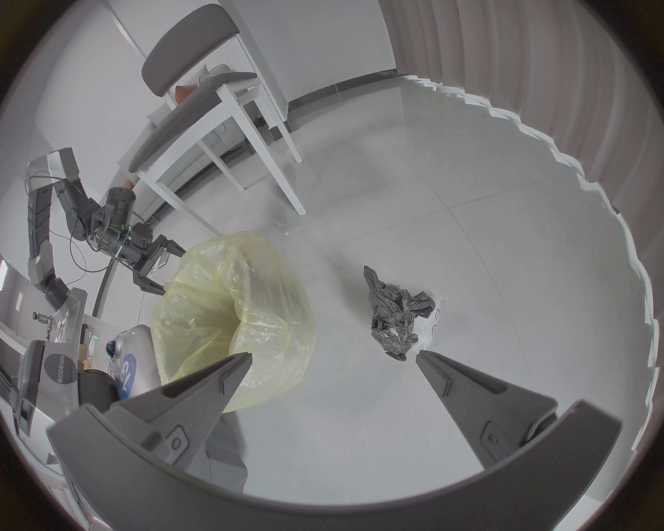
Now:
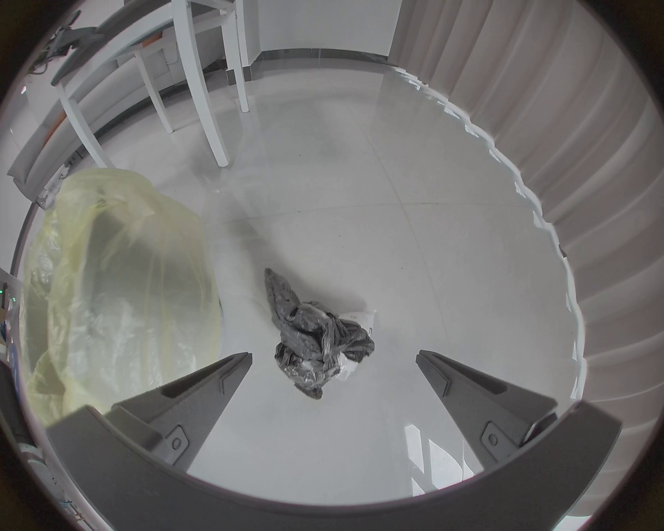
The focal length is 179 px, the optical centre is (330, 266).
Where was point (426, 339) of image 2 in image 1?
[489, 317]
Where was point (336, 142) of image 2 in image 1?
[380, 170]
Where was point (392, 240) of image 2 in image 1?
[445, 240]
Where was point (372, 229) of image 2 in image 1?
[427, 235]
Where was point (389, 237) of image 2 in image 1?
[442, 238]
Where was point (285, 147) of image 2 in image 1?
[341, 185]
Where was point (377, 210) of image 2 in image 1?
[427, 218]
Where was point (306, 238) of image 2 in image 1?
[377, 252]
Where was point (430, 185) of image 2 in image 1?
[468, 183]
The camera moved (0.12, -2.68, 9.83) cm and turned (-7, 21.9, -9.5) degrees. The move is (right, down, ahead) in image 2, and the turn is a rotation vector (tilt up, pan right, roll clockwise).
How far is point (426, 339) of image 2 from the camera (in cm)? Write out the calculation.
Match in image 1: (489, 317)
Lens distortion: too large to triangulate
Estimated depth: about 26.8 cm
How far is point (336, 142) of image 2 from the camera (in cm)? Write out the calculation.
Match in image 1: (380, 170)
Lens distortion: too large to triangulate
Estimated depth: about 43.6 cm
